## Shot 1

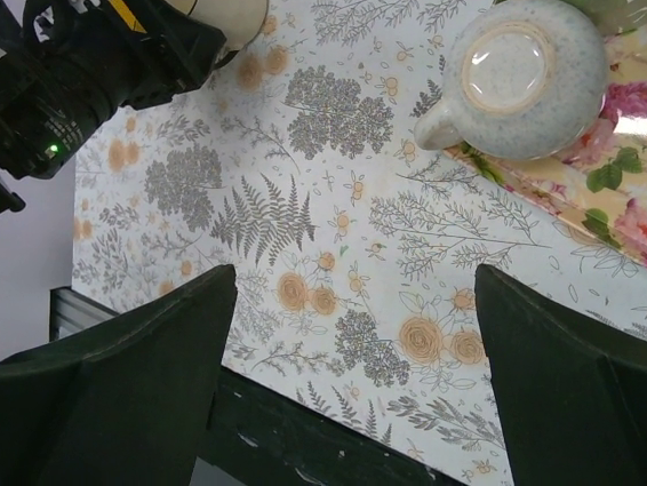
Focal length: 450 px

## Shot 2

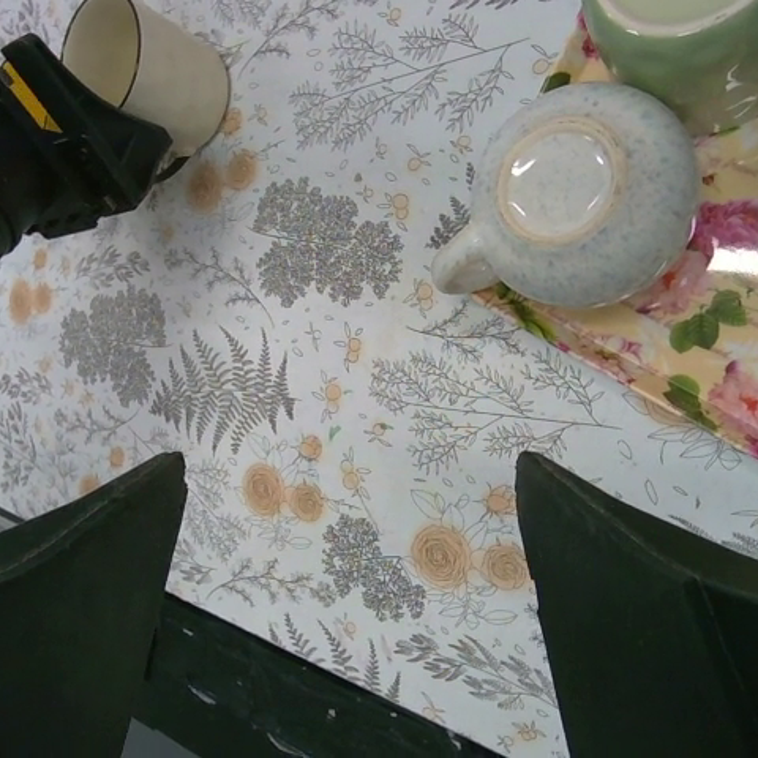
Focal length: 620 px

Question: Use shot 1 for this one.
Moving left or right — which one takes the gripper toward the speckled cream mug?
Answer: Right.

